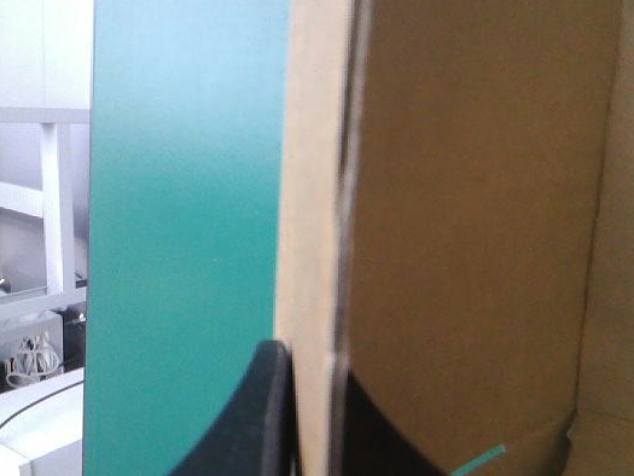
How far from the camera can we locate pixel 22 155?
177.8cm

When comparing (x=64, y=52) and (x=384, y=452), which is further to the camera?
(x=64, y=52)

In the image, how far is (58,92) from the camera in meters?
1.742

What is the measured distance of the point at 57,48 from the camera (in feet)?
5.652

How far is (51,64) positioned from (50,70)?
0.063 ft

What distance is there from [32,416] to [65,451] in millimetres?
146

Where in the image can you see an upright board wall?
(477, 209)

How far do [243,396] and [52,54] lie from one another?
75.16 inches

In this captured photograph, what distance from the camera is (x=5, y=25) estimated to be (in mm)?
1899

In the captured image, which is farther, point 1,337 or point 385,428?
point 1,337

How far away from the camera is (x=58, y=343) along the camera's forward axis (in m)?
1.507

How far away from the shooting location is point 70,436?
1124 mm

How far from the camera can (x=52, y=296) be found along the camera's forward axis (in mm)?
1344

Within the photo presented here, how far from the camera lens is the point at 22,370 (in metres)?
1.592

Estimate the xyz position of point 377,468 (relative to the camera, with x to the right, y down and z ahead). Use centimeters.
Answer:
(0.7, 2.8, 7.4)

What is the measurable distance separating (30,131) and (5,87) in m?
0.327

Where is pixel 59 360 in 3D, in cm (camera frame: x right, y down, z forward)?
(-65.6, 31.3, 151.1)
